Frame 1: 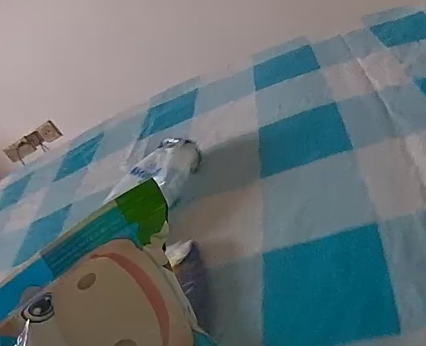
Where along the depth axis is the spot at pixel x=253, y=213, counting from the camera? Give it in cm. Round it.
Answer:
around 21 centimeters
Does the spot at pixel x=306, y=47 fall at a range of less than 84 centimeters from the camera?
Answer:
yes
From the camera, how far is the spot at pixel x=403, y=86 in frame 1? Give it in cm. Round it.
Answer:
around 24 centimeters
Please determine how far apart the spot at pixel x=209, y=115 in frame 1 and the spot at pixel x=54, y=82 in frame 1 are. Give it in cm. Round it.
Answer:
around 140 centimeters
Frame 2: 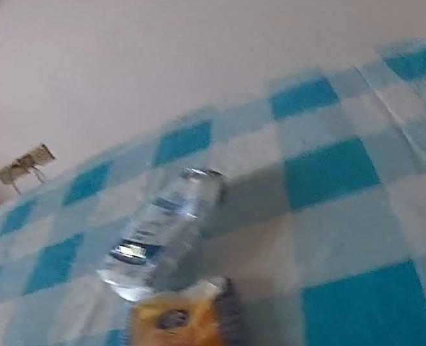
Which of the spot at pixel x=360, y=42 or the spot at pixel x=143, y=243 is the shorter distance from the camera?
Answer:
the spot at pixel x=143, y=243
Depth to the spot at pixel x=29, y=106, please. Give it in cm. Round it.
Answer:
around 152 centimeters
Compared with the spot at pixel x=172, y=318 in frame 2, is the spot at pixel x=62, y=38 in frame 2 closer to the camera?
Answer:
no
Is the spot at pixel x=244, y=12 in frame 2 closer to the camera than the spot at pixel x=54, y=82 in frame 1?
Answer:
yes
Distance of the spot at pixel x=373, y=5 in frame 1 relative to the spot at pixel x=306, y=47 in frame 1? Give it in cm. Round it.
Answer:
around 108 centimeters
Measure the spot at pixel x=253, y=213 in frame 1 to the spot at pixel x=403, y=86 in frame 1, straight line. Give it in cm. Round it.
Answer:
around 14 centimeters
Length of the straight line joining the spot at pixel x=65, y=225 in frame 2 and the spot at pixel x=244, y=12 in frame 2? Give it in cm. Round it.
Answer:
around 112 centimeters
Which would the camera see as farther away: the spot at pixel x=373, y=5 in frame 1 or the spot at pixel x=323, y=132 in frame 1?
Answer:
the spot at pixel x=373, y=5 in frame 1
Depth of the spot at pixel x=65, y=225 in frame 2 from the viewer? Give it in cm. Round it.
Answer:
around 35 centimeters
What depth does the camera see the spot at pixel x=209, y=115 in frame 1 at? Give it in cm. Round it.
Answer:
around 33 centimeters
